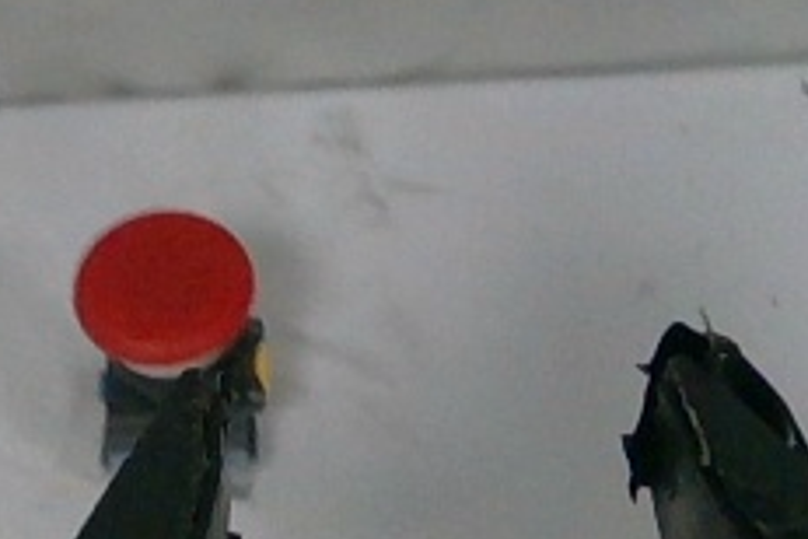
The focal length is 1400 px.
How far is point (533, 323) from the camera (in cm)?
38.1
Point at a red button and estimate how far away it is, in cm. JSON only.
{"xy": [166, 288], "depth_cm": 30.0}
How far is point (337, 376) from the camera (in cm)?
37.1
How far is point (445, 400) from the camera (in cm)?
36.6
